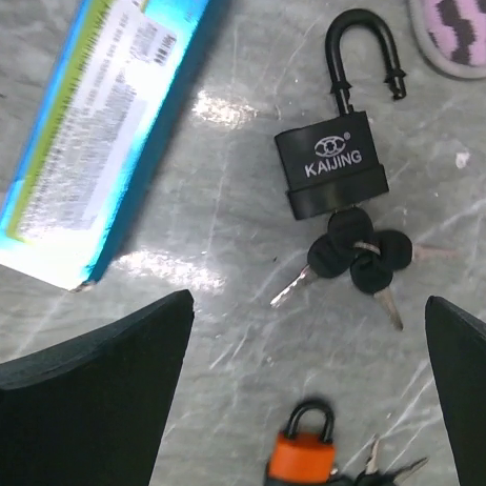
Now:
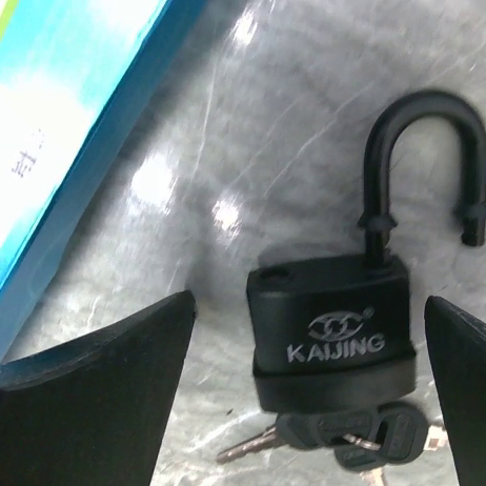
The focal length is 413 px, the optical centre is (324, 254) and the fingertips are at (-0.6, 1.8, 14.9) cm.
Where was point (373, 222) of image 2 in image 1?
[338, 88]
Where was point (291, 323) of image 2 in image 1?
[304, 148]
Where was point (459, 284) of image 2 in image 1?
[402, 132]
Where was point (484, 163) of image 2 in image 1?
[390, 42]
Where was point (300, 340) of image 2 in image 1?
[311, 160]
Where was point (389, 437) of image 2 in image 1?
[385, 251]
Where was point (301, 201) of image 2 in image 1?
[295, 92]
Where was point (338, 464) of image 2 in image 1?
[359, 292]
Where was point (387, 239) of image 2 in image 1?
[348, 96]
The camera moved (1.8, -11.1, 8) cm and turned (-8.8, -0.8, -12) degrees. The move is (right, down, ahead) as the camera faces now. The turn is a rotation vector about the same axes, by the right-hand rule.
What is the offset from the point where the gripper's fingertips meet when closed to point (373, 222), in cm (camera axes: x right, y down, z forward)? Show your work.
In image 1: (338, 88)
Lens distortion: small
Corrected for the turn = (338, 88) rotated by (8.8, 0.8, 12) degrees = (389, 17)
Shift in y = 17 − 222 = -205 px
Pixels from centre = 17 − 254 = -237 px
Depth = (focal length × move down − pixels from centre × move ahead) / shift = (413 × (-11.1) − (-237) × 8) / (-205) = (-4584.3 − (-1896)) / (-205) = -2688.3 / (-205) = 13.1 cm
Right of the camera = (x − centre x) × depth / focal length = (373 − 324) × 13.1 / 413 = 1.6 cm
Down from the camera = (y − centre y) × depth / focal length = (222 − 254) × 13.1 / 413 = -1.0 cm
From the fingertips = (right, down, depth) − fingertips = (1.6, -1.0, 13.1) − (-0.6, 1.8, 14.9) = (2.2, -2.8, -1.8) cm
If I closed now, would that point be between the fingertips? no
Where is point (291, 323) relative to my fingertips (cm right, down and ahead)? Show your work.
In image 1: (304, 148)
Lens distortion: small
Corrected for the turn = (304, 148) rotated by (8.8, 0.8, 12) degrees = (339, 76)
Shift in y = 76 − 323 = -247 px
Pixels from centre = 76 − 254 = -178 px
Depth = (focal length × move down − pixels from centre × move ahead) / shift = (413 × (-11.1) − (-178) × 8) / (-247) = (-4584.3 − (-1424)) / (-247) = -3160.3 / (-247) = 12.8 cm
Right of the camera = (x − centre x) × depth / focal length = (291 − 324) × 12.8 / 413 = -1.0 cm
Down from the camera = (y − centre y) × depth / focal length = (323 − 254) × 12.8 / 413 = 2.1 cm
From the fingertips = (right, down, depth) − fingertips = (-1.0, 2.1, 12.8) − (-0.6, 1.8, 14.9) = (-0.4, 0.3, -2.1) cm
If I closed now, would that point be between the fingertips? maybe
